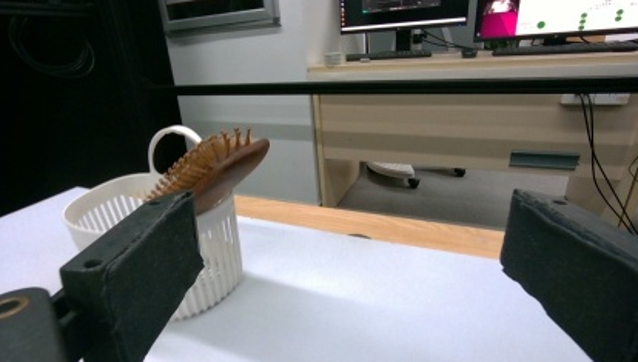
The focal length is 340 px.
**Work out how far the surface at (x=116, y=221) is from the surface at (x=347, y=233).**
approximately 279 mm

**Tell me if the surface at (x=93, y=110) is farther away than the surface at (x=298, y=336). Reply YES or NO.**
YES

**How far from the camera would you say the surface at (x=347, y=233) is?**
approximately 459 mm

